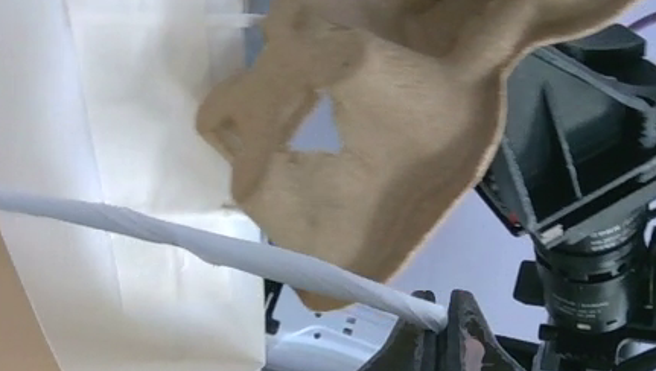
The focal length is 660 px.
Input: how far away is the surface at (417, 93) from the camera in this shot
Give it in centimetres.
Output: 19.1 centimetres
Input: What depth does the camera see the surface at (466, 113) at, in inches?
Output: 7.6 inches
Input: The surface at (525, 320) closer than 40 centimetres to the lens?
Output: nope
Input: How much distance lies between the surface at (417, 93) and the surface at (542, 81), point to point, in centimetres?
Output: 5.9 centimetres
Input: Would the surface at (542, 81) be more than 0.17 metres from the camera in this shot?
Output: yep
